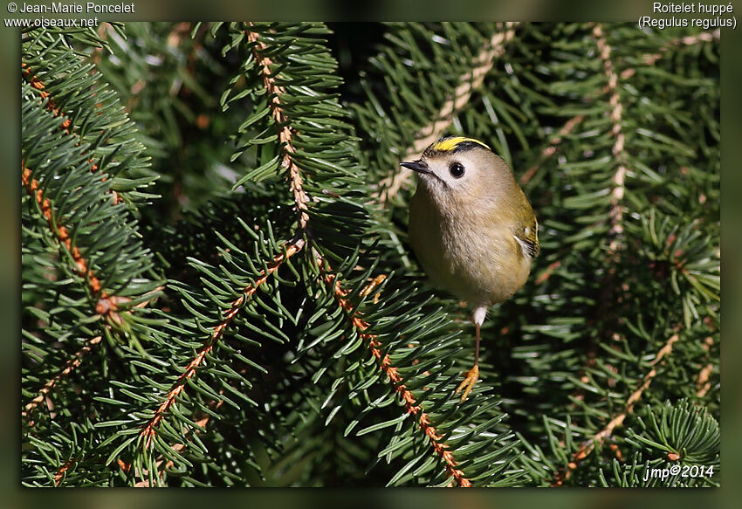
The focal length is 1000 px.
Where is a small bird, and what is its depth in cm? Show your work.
Location: (470, 228)
Edge pixels: (455, 136), (465, 398)
Span in the image = √((465 - 455)² + (398 - 136)²) = 262 px
True span ≈ 8.2 cm
Depth = focal length × true span / span in the image = 1000 × 8.2 / 262 = 31.3 cm
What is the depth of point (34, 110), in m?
0.242
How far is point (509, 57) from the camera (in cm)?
31.0
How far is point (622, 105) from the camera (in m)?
0.308
